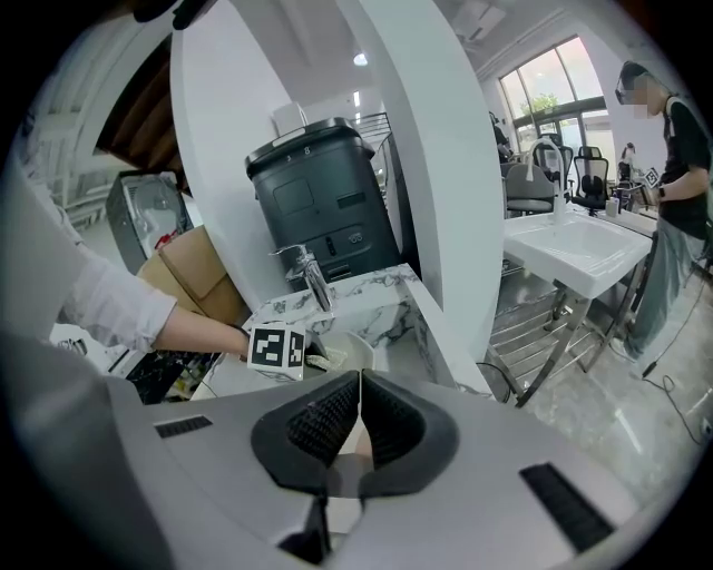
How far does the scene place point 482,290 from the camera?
474 mm

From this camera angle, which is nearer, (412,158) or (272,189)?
(412,158)

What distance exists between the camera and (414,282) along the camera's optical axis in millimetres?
344

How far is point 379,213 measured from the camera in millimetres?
719

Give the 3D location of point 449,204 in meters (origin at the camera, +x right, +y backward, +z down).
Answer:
(0.222, -0.362, -0.204)

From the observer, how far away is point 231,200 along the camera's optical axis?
67.9 centimetres

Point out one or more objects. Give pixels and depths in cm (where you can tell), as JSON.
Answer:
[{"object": "black bin", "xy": [316, 200], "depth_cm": 65.3}, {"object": "white basin", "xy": [573, 249]}, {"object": "cardboard box", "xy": [196, 272]}]

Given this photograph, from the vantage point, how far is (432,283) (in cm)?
55.8

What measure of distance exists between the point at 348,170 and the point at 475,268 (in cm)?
59.9

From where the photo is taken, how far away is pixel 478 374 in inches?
5.56

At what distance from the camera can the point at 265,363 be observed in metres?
0.205

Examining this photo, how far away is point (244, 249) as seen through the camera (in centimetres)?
75.0

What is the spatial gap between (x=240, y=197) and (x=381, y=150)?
2.988 ft

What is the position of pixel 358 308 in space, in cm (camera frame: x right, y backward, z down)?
(-0.2, -39.4, 5.2)

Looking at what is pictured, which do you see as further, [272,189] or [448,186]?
[272,189]

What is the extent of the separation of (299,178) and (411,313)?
0.673 m

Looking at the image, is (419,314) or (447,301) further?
(447,301)

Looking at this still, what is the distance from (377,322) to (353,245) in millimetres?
448
